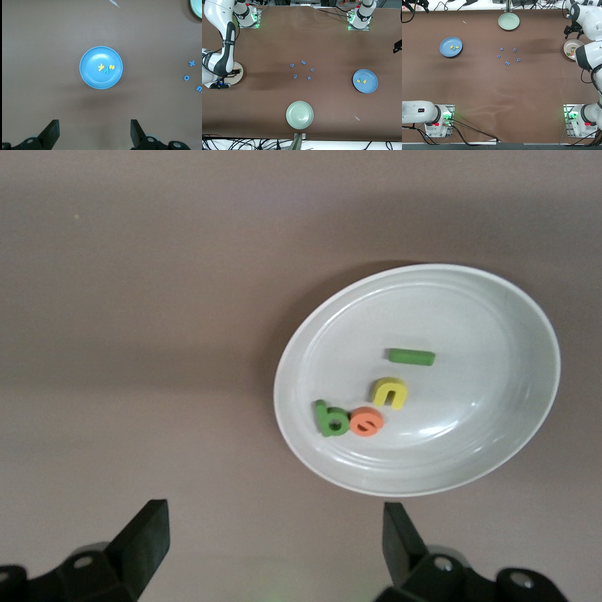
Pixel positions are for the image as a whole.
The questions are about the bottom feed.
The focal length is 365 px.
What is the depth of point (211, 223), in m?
0.226
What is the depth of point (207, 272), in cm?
24.2
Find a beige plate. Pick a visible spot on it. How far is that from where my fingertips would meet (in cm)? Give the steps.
Where the fingertips would meet: pixel (279, 510), depth ≈ 16.4 cm
Beige plate: pixel (507, 320), depth ≈ 23.8 cm
Forward = object depth - fingertip depth = 23.8 - 16.4 = 7.4 cm
Right of the fingertips ≈ 14.5 cm
Down from the fingertips ≈ -9.7 cm
Distance = sqrt(forward^2 + right^2 + down^2) = sqrt(7.4^2 + 14.5^2 + (-9.7)^2) = 18.9 cm
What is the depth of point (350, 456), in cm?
30.7
